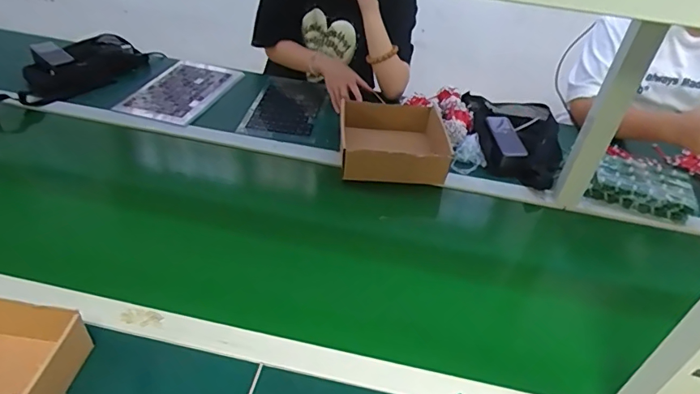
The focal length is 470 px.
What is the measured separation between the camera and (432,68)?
1.850 m

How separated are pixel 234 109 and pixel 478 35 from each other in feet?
3.712

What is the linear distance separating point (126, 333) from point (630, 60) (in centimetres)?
80.7

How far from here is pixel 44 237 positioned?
1085 millimetres

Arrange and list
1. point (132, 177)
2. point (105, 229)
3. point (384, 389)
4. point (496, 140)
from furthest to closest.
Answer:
point (132, 177)
point (105, 229)
point (496, 140)
point (384, 389)

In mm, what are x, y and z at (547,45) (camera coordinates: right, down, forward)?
(729, -559, 1726)

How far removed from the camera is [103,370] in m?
0.556

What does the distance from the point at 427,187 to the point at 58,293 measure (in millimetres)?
629

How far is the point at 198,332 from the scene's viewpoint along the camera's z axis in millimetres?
602

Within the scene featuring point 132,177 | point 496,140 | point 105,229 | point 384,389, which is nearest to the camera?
point 384,389

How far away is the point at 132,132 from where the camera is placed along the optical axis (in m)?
1.030

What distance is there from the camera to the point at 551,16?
1.673 m

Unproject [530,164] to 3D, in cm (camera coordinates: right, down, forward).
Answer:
(35.5, -6.5, 91.9)

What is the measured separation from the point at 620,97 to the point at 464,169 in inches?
12.26

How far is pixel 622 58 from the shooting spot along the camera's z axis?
27.76 inches

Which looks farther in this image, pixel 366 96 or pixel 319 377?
pixel 366 96

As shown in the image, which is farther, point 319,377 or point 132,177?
point 132,177

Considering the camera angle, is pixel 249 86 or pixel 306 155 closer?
pixel 306 155

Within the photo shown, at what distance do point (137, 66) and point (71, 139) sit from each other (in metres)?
0.236

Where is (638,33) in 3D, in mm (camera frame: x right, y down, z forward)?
(416, -236, 673)

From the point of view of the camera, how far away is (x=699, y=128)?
3.051ft

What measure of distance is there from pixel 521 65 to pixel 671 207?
1055mm

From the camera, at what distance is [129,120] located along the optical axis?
1023 millimetres
